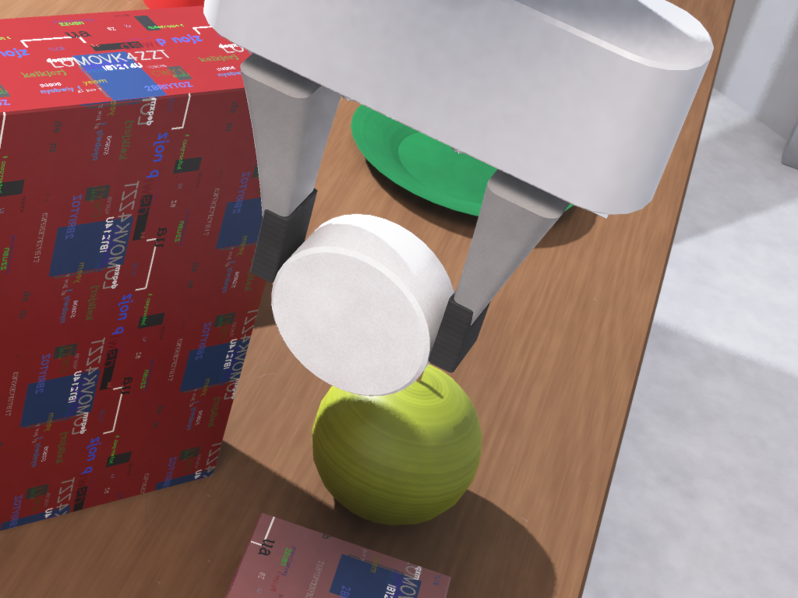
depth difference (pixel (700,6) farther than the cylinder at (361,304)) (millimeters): 907
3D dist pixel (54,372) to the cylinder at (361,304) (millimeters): 216
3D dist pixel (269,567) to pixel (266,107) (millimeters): 279
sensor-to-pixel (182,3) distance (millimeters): 1144
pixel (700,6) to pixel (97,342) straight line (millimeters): 855
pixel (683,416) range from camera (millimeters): 2486
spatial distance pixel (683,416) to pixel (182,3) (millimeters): 1493
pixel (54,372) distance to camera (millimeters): 692
